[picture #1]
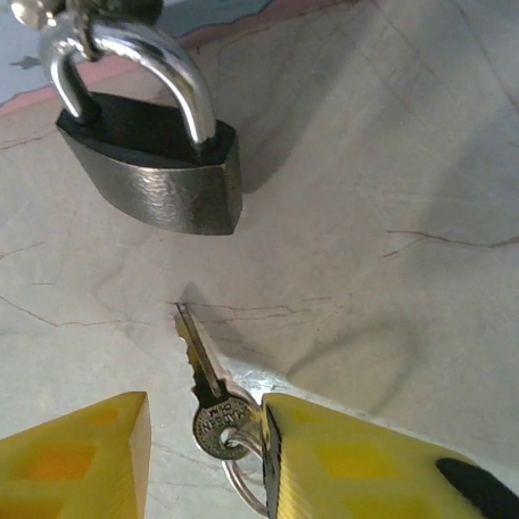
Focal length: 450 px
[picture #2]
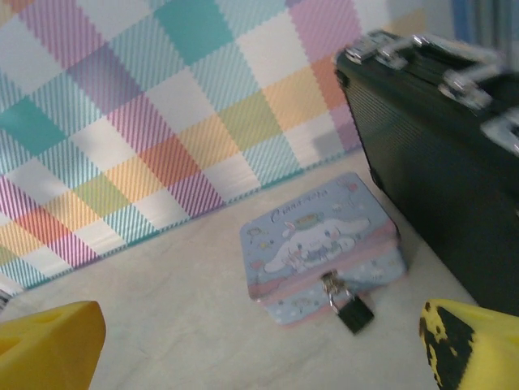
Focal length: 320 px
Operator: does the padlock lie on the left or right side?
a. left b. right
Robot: b
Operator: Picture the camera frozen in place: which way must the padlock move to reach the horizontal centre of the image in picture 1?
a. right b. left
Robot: a
